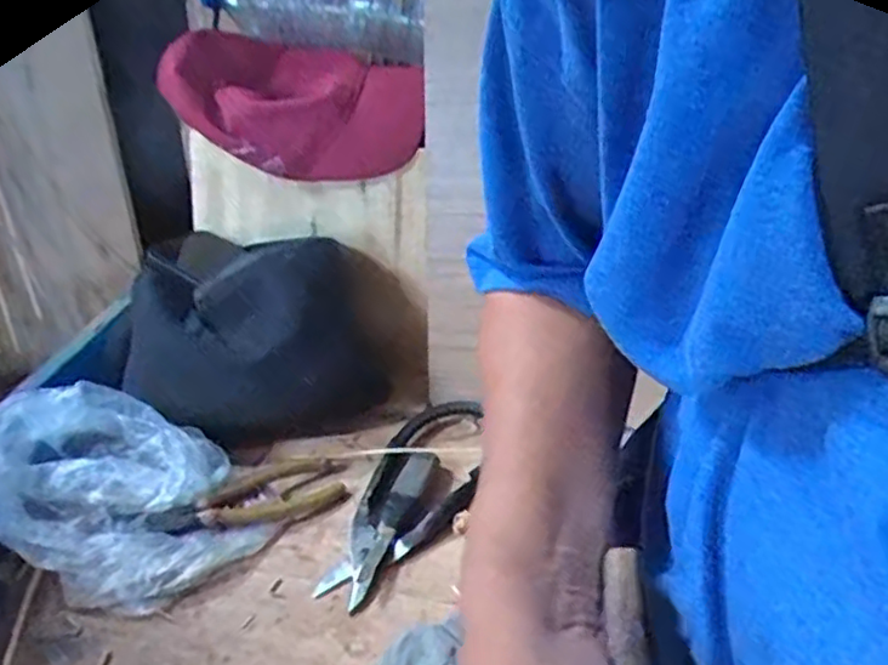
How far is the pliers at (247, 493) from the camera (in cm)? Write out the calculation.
Edge pixels: (142, 517), (347, 494)
True span across the line of sight ≈ 16.3 cm
Span in the image = sqrt((347 - 142)^2 + (517 - 494)^2) = 206 px
Focal length ≈ 740 px
Distance from the camera = focal length * true span / span in the image = 740 * 16.3 / 206 = 58.6 cm
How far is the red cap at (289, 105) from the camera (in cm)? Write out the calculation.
Edge pixels: (157, 87), (424, 133)
True span across the line of sight ≈ 27.5 cm
Span in the image = sqrt((424 - 157)^2 + (133 - 87)^2) = 271 px
Distance from the camera = focal length * true span / span in the image = 740 * 27.5 / 271 = 75.1 cm
